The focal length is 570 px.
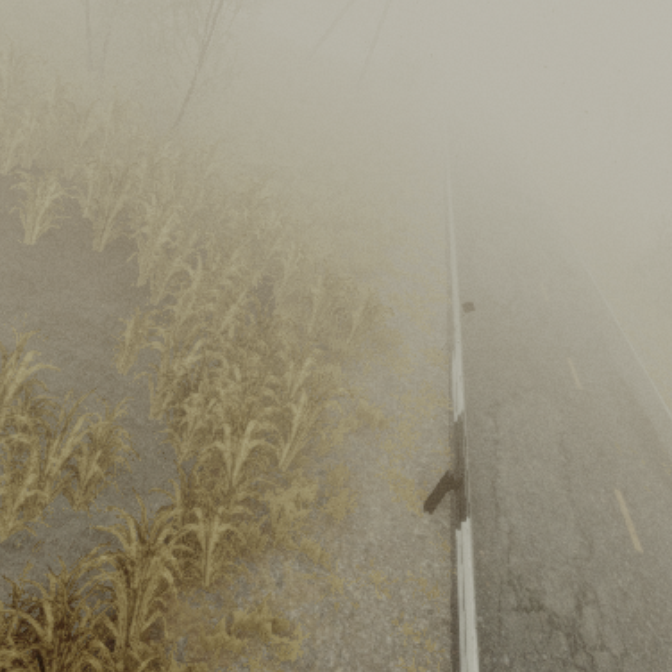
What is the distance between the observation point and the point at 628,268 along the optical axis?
26944mm

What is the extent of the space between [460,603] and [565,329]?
12012 millimetres

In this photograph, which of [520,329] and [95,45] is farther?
[95,45]

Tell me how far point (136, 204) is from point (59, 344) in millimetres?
4148

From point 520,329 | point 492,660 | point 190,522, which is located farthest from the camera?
point 520,329

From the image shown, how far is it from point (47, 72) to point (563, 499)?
1710 centimetres

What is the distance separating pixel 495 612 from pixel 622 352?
12.8m

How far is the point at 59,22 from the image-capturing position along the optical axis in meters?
20.4

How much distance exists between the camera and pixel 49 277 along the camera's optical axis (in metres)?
10.9

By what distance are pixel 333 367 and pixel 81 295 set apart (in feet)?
15.0

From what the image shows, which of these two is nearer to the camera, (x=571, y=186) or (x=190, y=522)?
(x=190, y=522)

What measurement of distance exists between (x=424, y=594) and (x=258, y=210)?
317 inches

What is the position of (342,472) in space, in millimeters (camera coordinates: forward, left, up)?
(9150, -175, -2073)

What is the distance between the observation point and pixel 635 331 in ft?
69.5

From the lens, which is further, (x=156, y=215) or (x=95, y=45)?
(x=95, y=45)

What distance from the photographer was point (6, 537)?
721cm

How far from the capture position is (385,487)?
9.61 m

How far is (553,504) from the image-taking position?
1044 centimetres

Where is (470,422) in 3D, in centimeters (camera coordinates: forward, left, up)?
(1164, -283, -176)

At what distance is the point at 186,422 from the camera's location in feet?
27.5

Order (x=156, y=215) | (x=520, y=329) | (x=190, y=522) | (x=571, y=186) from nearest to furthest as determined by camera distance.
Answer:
(x=190, y=522), (x=156, y=215), (x=520, y=329), (x=571, y=186)

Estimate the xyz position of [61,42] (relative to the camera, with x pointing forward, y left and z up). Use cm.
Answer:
(1942, 869, 960)

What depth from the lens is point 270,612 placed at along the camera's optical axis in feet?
22.8
